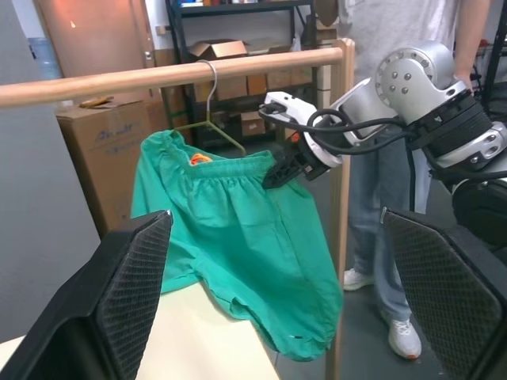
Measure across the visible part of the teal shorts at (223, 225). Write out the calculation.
Physical span ≈ 33.4 cm
Edge pixels: (135, 180), (338, 285)
Span in the image = √((338 − 135)² + (285 − 180)²) = 229 px
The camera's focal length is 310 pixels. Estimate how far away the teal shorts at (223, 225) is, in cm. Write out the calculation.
Distance from the camera = focal length × physical span ÷ span in the image = 310 × 33.4 ÷ 229 = 45.2 cm
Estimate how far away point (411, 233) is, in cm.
8.8
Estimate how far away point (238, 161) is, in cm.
44.4
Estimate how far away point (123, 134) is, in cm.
107.4
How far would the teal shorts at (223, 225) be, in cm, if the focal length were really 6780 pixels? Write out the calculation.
Distance from the camera = focal length × physical span ÷ span in the image = 6780 × 33.4 ÷ 229 = 988.9 cm
